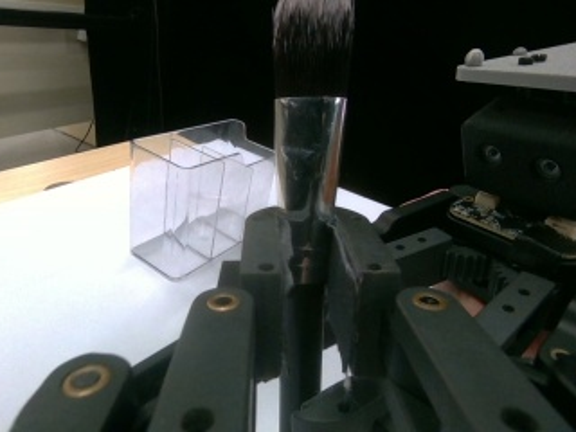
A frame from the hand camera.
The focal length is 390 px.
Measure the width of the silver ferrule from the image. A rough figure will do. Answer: Something like 12 millimeters.
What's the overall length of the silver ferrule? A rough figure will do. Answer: I'd say 40 millimeters.
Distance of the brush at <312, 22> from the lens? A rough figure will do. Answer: Its depth is about 75 millimeters.
